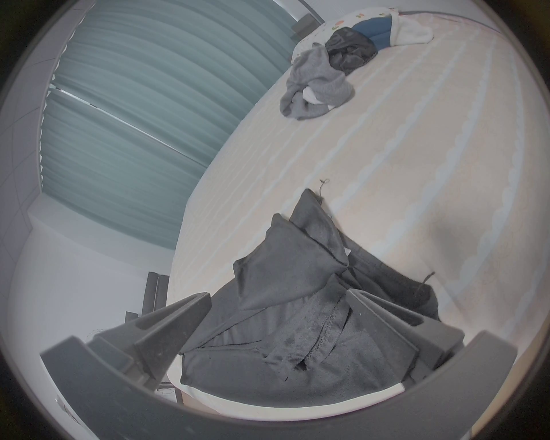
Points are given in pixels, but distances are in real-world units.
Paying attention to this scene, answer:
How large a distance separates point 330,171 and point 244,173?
1.034 feet

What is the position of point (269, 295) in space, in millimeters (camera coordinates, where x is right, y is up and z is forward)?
(-7, -101, 189)

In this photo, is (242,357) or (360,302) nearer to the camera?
(360,302)

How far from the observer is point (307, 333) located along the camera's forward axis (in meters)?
0.131

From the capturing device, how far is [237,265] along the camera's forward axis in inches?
9.71

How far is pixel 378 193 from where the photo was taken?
0.147 m

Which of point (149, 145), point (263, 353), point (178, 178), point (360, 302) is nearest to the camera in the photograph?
point (360, 302)

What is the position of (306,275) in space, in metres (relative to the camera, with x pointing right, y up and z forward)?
(0.036, -0.062, 0.163)

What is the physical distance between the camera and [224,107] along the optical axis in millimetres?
1107

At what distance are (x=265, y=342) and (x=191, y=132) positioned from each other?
1613 millimetres

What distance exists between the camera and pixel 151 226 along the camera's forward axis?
1.760 meters

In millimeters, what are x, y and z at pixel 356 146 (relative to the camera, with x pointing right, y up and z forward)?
(120, 109, 189)

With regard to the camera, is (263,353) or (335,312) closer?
(335,312)

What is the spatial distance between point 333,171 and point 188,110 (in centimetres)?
149.9

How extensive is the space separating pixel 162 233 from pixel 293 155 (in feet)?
7.868

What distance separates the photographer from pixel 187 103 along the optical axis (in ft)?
3.208

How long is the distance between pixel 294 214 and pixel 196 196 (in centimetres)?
104.8

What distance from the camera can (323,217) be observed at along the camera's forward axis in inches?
6.73

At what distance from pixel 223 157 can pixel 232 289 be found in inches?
32.33

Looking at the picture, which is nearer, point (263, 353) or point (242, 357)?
point (263, 353)

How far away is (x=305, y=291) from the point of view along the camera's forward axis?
0.156m

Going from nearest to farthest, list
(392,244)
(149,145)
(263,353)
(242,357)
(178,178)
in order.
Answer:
(392,244), (263,353), (242,357), (149,145), (178,178)

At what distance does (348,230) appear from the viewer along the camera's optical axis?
0.160 m
